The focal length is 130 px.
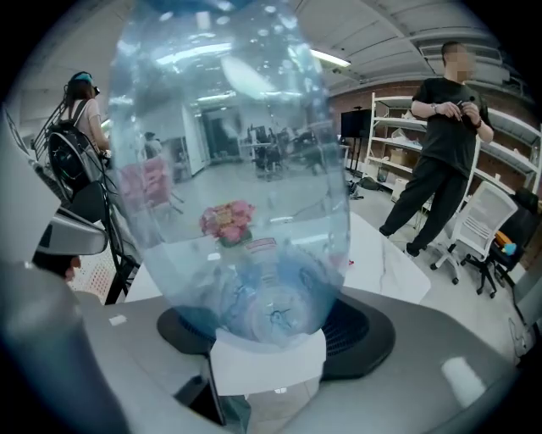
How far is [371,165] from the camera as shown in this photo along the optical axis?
2.361 meters

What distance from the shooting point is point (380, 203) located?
5.358 ft

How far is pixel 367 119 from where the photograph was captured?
2.096 metres

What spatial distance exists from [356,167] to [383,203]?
74.68 inches

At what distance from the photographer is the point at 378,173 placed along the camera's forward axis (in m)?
2.065

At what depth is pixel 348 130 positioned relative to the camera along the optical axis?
2700 mm

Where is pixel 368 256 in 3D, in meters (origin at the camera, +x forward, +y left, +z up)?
(0.377, -0.342, -0.123)

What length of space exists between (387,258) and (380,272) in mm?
81

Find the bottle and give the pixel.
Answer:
(246, 186)

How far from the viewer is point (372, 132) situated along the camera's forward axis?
6.272 feet

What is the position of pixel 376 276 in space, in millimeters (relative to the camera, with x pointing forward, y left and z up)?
(308, -322, -170)

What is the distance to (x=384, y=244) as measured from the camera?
41.0 cm

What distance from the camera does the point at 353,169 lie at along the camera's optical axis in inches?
123.13
